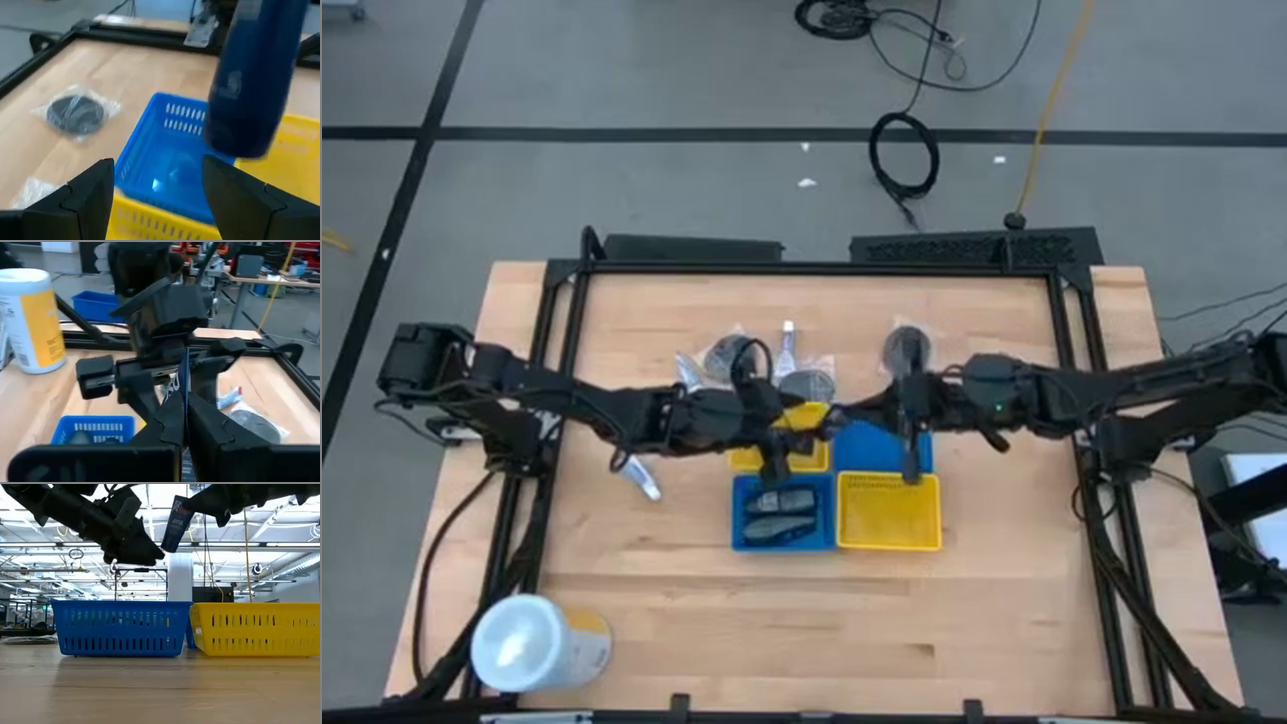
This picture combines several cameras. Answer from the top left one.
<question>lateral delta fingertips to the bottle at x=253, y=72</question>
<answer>Best guess: 0.035 m to the right.</answer>
